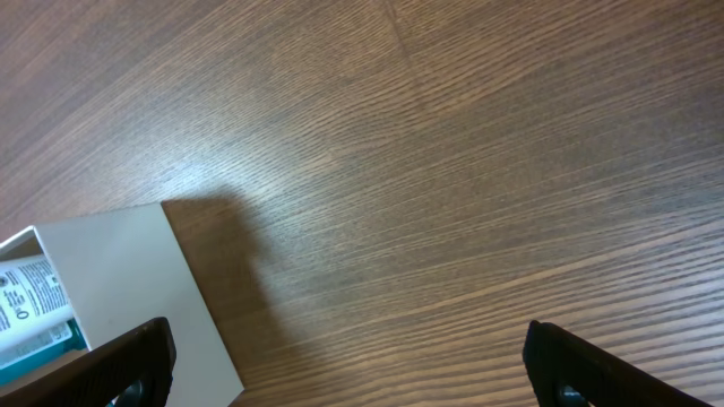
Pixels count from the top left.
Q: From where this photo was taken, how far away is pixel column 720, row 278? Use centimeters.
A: 21.1
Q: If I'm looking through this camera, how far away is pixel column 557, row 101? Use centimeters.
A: 22.3
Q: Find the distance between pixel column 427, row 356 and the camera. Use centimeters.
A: 27.2
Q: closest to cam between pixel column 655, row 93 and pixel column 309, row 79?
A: pixel column 655, row 93
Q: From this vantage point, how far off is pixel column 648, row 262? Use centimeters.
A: 22.1
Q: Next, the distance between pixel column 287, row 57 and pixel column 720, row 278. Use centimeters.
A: 30.9
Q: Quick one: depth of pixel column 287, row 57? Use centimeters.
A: 27.1
